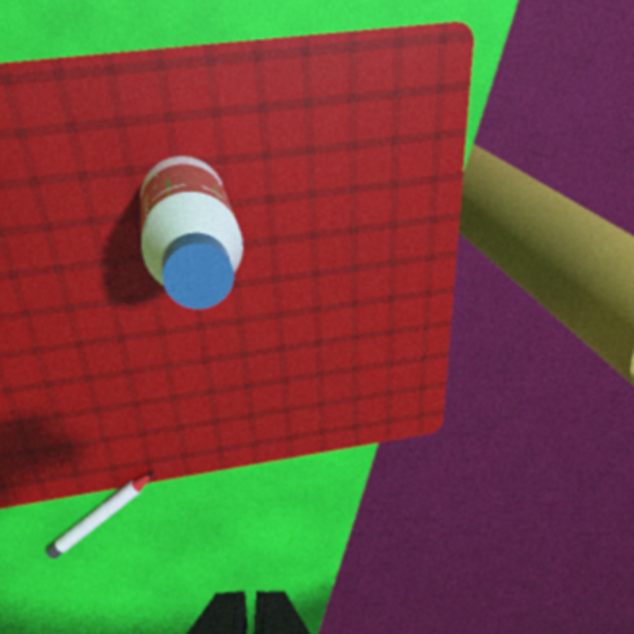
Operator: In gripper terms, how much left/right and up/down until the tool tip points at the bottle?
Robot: left by 3.4cm; up by 2.7cm
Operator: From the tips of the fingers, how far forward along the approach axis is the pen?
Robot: 26.5cm
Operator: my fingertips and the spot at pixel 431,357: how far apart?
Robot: 34.5cm
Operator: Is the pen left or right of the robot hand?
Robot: left
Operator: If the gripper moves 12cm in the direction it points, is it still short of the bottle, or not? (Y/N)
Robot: Y
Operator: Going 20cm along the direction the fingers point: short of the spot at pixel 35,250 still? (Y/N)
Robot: Y
